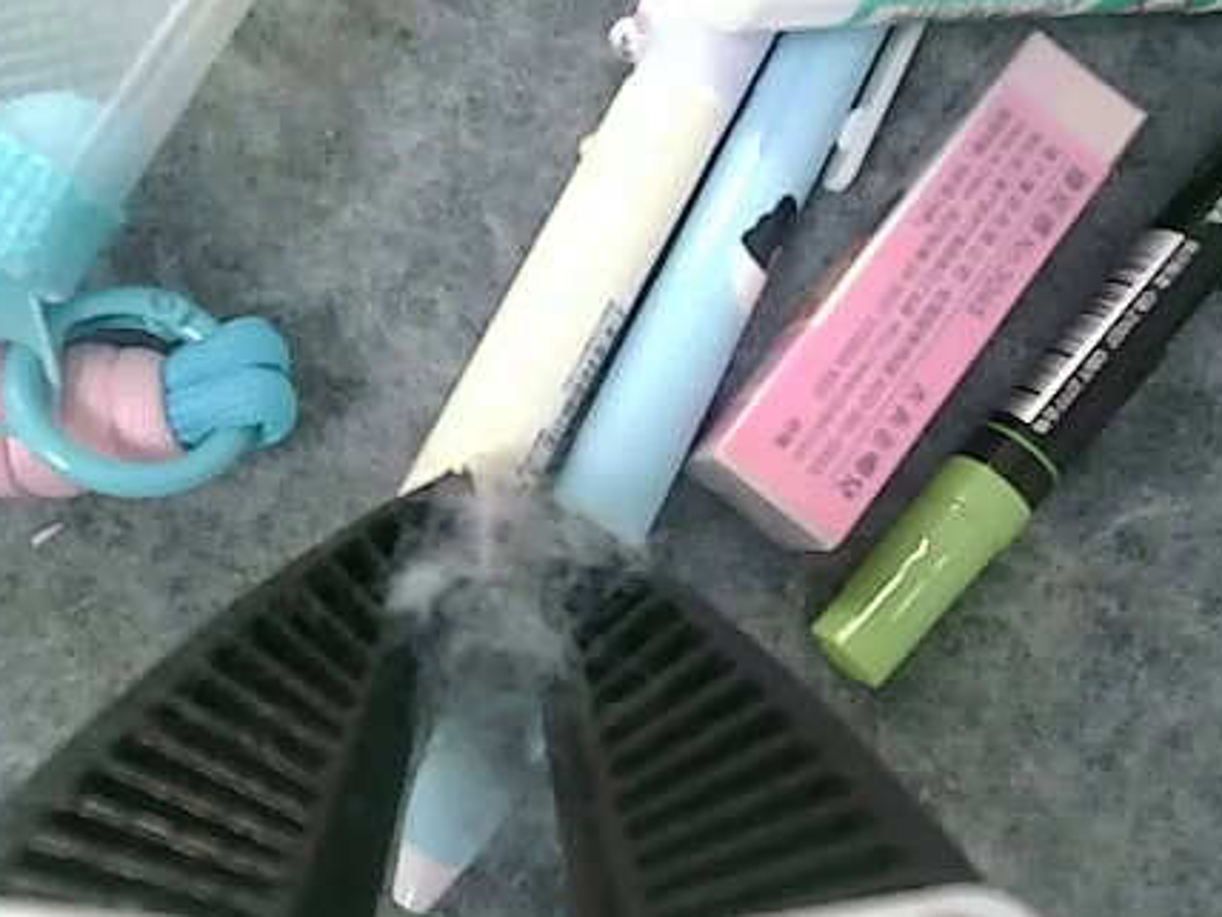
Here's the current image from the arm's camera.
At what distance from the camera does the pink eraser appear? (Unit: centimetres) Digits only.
13.5
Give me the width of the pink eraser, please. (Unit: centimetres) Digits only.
1.6
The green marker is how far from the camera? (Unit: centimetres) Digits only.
14.3
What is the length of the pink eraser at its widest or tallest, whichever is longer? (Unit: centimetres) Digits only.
6.0
